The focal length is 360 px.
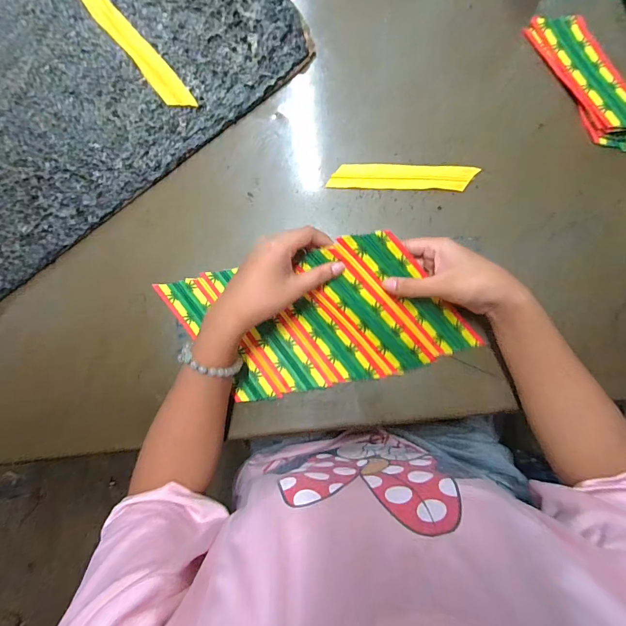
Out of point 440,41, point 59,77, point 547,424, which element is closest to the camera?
point 547,424

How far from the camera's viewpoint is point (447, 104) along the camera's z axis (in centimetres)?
46.1

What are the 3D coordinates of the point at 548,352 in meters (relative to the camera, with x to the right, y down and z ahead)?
(0.222, 0.038, 0.339)

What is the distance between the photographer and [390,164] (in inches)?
17.45

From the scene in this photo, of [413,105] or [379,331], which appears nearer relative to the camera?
[379,331]

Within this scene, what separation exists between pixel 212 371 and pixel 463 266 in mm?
258

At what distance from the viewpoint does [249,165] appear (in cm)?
45.1

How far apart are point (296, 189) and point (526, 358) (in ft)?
1.031

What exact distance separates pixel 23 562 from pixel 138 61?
75.5cm

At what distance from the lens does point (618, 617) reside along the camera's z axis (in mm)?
208

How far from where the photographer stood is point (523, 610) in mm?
206

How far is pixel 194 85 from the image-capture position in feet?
1.447

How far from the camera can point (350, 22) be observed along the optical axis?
18.26 inches

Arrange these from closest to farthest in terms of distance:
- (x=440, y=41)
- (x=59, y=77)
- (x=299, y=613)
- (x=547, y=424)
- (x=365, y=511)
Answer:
(x=299, y=613)
(x=365, y=511)
(x=547, y=424)
(x=59, y=77)
(x=440, y=41)

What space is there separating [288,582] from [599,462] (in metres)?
0.296

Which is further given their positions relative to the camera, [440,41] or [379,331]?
[440,41]

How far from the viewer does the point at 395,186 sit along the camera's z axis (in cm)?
43.8

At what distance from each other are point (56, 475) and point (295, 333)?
1.788ft

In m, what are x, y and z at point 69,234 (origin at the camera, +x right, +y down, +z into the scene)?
(-0.299, -0.096, 0.440)

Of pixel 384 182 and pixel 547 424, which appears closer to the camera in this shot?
pixel 547 424

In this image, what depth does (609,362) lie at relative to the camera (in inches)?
15.68

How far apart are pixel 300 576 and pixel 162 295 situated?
32.6cm

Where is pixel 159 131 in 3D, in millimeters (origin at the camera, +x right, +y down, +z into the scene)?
(-188, -224, 441)
